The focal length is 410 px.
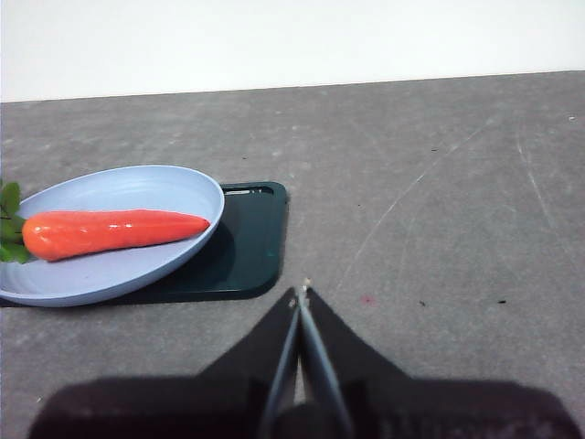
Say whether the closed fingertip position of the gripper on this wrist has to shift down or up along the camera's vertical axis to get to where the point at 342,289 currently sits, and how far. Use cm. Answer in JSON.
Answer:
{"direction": "down", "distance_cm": 2.3}

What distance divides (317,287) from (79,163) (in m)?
0.385

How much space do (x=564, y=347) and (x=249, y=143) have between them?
40.8 cm

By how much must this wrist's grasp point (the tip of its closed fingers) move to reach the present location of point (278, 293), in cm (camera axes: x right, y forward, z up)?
(-1.7, 18.0, -2.6)

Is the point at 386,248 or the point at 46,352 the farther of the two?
the point at 386,248

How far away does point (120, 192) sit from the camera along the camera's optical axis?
417 mm

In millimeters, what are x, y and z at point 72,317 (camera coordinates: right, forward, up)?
(-164, 298, -72)

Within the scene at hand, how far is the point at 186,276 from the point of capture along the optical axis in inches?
12.53

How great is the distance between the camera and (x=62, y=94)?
0.769 metres

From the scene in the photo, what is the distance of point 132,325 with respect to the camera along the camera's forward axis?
289 mm

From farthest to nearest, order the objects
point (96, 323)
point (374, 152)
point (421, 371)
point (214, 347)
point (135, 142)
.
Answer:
point (135, 142)
point (374, 152)
point (96, 323)
point (214, 347)
point (421, 371)

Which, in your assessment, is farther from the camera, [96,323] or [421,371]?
[96,323]

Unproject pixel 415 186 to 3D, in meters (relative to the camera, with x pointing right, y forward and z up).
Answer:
(0.116, 0.415, 0.032)

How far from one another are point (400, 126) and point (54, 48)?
61.6 centimetres

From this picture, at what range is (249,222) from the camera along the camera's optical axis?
0.375 metres

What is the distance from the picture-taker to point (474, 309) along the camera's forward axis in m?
0.275

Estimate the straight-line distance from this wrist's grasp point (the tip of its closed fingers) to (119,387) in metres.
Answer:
0.072

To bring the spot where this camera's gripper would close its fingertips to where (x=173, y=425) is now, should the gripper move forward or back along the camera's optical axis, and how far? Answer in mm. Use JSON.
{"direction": "back", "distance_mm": 70}

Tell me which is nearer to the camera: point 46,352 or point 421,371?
point 421,371

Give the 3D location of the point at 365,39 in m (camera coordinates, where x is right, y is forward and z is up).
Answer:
(0.108, 0.685, 0.296)

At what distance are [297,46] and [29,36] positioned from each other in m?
0.465

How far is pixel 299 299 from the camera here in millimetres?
119

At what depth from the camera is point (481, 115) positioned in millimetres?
554

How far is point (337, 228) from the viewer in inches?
14.36

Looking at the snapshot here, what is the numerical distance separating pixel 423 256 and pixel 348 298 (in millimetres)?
75

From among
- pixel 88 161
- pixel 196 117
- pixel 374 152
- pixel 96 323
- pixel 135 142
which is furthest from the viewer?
pixel 196 117

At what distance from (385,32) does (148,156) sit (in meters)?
0.429
